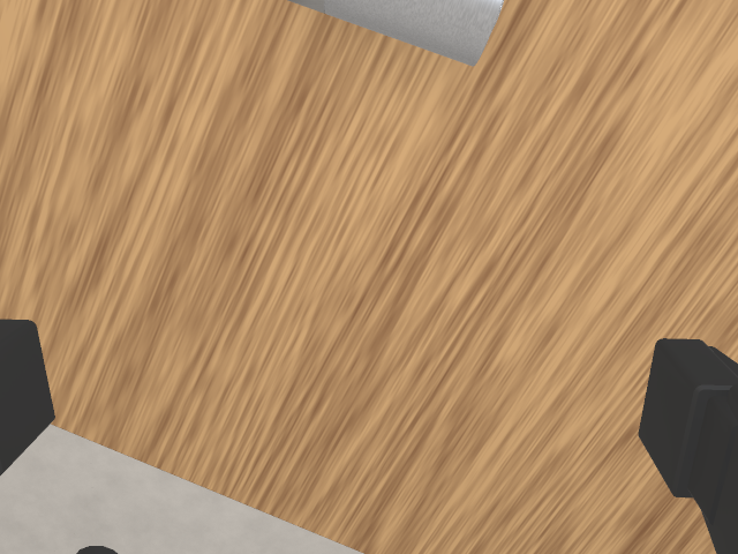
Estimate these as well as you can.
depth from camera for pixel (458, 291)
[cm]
22.8
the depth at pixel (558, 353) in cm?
23.4
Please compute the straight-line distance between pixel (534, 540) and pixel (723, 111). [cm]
18.9
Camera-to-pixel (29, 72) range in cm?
21.1
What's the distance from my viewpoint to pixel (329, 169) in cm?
21.5
